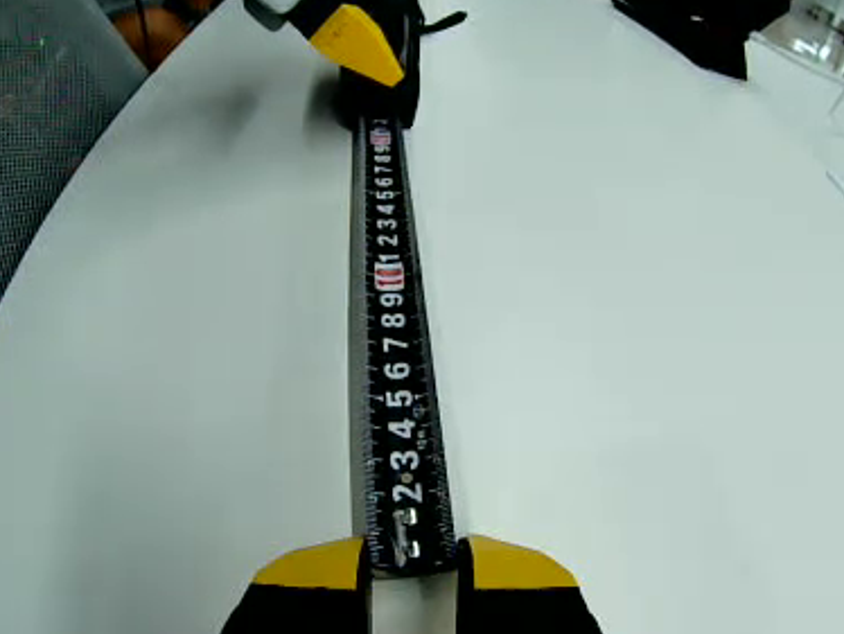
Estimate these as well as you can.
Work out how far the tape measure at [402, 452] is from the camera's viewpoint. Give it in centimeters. Approximately 12.9cm
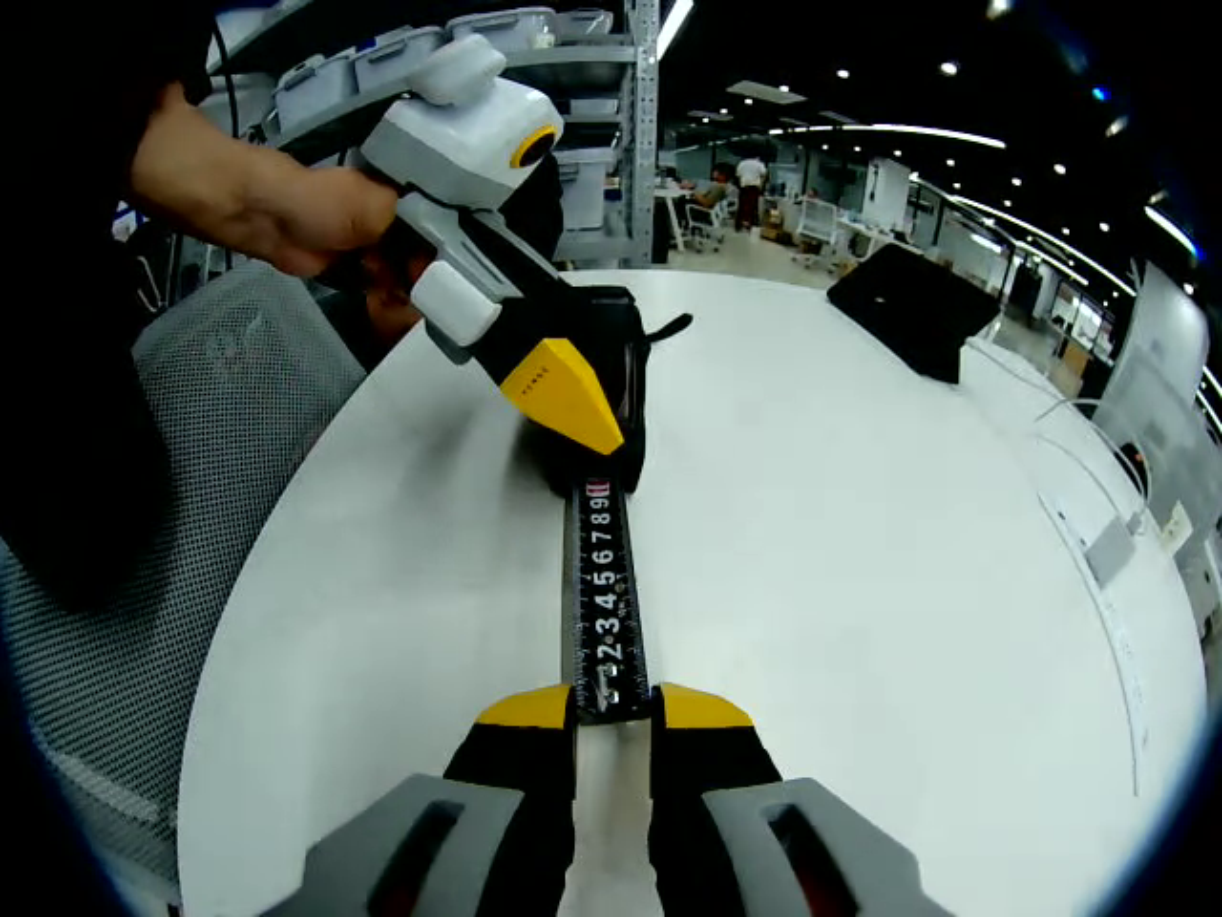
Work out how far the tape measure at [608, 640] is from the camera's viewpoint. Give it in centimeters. Approximately 12.1cm
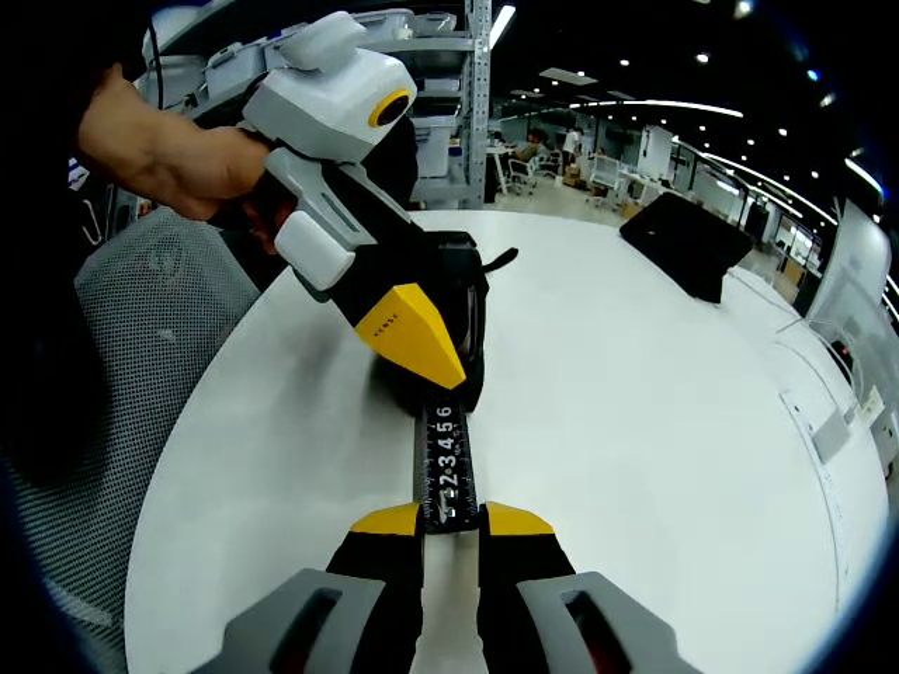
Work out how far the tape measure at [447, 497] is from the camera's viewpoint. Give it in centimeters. Approximately 11.3cm
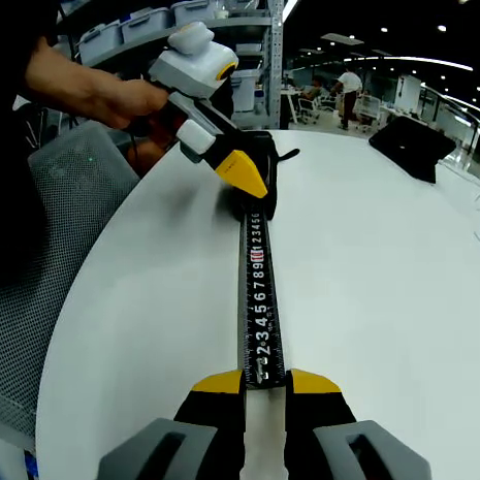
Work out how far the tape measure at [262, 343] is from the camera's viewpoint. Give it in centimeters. Approximately 12.2cm
